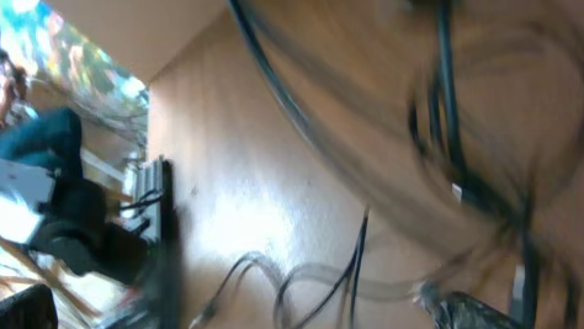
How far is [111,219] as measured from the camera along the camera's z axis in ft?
1.444

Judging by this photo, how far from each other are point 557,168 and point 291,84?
13.28 inches

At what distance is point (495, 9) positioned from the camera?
409 millimetres

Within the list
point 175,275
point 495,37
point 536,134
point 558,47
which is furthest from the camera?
point 175,275

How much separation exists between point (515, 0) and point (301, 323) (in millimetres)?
361

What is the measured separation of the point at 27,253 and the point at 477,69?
463mm

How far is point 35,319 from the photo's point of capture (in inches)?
3.17

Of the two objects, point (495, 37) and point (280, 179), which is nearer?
point (495, 37)

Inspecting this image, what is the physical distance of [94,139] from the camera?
8.305ft

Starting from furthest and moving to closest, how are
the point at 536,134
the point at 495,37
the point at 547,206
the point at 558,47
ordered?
the point at 495,37, the point at 558,47, the point at 536,134, the point at 547,206

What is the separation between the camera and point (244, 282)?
15.99 inches

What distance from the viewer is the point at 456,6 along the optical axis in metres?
0.443

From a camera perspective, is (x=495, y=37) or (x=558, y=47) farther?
(x=495, y=37)

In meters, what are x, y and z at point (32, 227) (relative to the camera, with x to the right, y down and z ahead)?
(-0.247, 0.060, 0.357)

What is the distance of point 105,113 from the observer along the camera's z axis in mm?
2557

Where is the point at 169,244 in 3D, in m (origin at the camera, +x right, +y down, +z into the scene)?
(-0.159, 0.104, 0.506)

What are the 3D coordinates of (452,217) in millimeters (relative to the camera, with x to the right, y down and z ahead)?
(122, 40, 319)

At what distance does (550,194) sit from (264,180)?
0.919ft

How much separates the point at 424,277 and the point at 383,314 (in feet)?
0.135

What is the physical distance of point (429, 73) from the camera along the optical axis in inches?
16.32

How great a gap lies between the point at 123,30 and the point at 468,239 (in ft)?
2.650

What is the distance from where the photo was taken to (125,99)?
8.555ft

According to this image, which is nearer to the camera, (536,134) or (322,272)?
(536,134)
